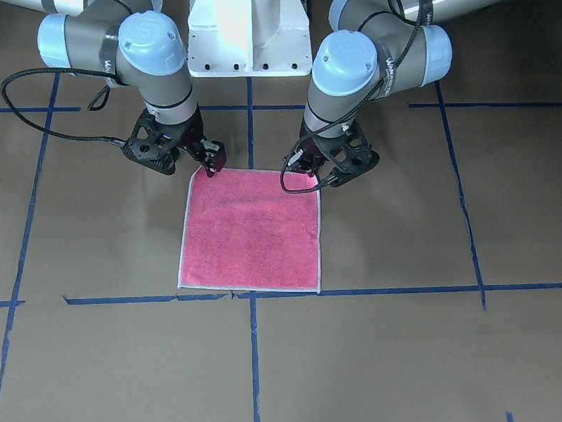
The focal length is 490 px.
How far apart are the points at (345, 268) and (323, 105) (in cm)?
30.7
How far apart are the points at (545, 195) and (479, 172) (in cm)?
12.8
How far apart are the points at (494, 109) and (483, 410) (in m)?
0.604
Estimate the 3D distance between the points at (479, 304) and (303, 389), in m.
0.338
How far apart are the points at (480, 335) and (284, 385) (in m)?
0.338
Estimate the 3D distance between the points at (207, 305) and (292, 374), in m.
0.182
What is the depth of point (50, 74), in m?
1.008
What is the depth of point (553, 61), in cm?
107.8
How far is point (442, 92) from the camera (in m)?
1.030
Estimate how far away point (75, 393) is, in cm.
75.6
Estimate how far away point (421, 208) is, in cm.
91.7
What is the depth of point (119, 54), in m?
0.626
